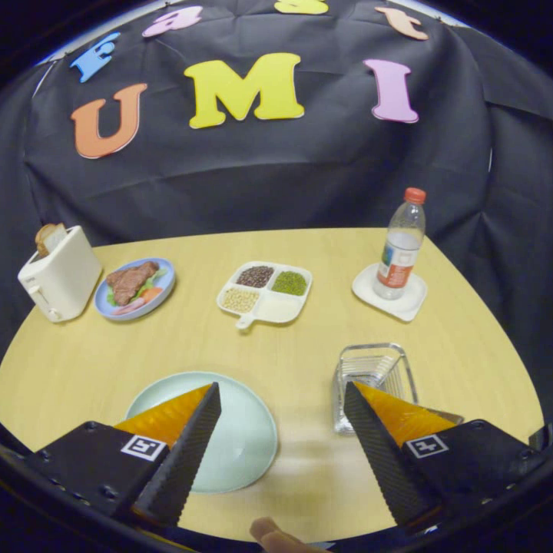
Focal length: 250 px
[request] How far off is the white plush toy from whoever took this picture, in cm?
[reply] white plush toy not visible
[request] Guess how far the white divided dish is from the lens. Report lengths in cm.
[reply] 42.4 cm
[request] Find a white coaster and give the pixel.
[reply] [398, 303]
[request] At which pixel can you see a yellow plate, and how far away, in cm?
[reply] not in frame
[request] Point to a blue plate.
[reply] [162, 296]
